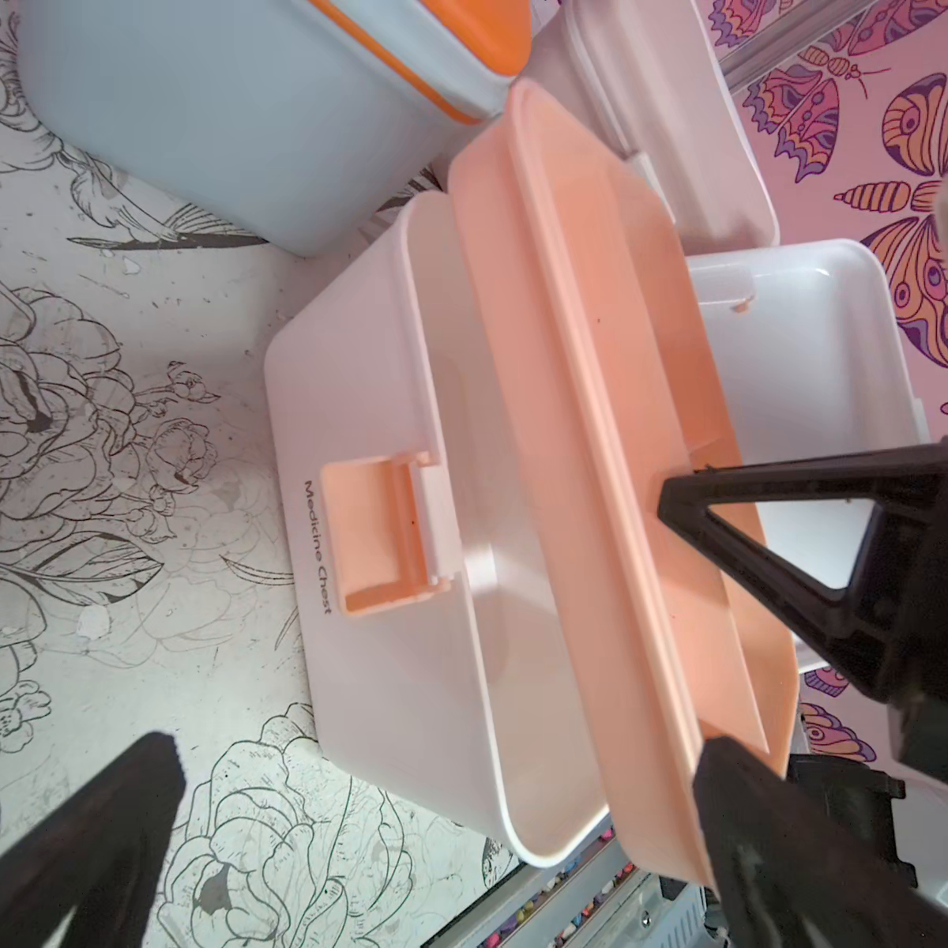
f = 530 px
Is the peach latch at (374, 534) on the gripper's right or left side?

Left

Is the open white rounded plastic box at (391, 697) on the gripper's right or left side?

Left

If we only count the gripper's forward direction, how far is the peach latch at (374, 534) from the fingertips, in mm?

78mm

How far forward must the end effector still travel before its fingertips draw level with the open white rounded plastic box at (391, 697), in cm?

7.7cm

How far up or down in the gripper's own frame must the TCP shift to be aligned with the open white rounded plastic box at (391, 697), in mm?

Down 73mm

